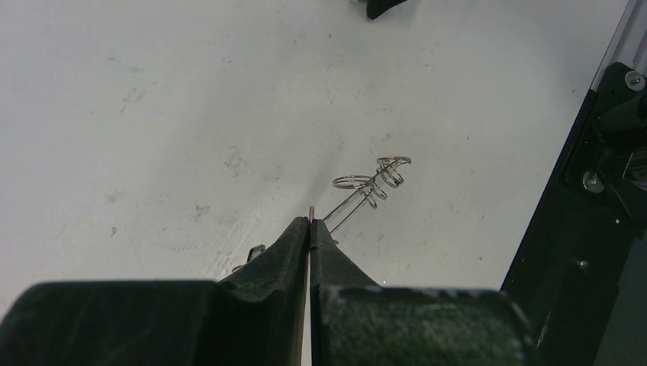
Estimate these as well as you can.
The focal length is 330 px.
**depth from camera for the spot at column 387, row 72
Roughly is fine.**
423 mm

**Can you tell how far the spot at column 435, row 187 is from the camera? Roughly is fine.**
405 mm

**I want to know how far the spot at column 379, row 274 is from the black base plate located at column 603, row 198. Roughly is fine.**
312 mm

**Is the separation between the black base plate located at column 603, row 198 and the camera under 200 mm? (yes/no)**
No

**Find the depth of the spot at column 379, row 274. Roughly is fine.**
381 mm

